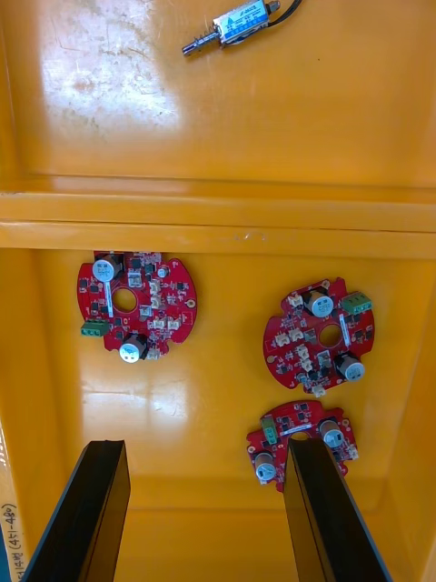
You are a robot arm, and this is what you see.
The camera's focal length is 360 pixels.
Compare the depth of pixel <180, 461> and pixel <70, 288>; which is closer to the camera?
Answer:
Pixel <70, 288>, I think.
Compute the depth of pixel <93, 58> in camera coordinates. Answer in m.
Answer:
Its depth is about 0.219 metres.
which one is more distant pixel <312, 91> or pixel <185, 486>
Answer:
The farther one is pixel <185, 486>.
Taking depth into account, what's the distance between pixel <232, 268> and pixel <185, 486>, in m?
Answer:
~0.217 metres
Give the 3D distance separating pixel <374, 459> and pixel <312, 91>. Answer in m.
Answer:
Around 0.314 metres, point to point.
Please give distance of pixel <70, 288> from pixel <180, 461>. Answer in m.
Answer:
I get 0.184 metres.
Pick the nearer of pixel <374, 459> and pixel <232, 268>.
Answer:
Pretty sure it's pixel <232, 268>.
